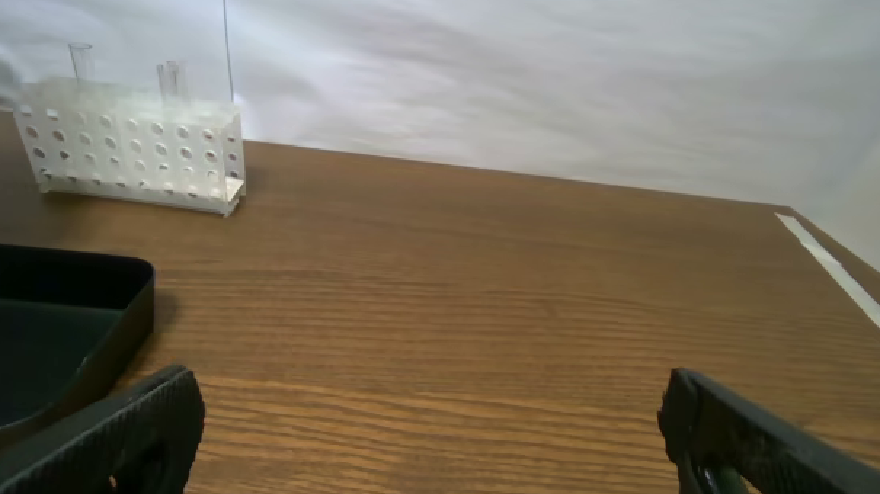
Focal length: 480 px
Horizontally, the rack seen at (133, 150) is offset from the gripper to the left.
The depth of the rack seen at (133, 150) is 418 millimeters.
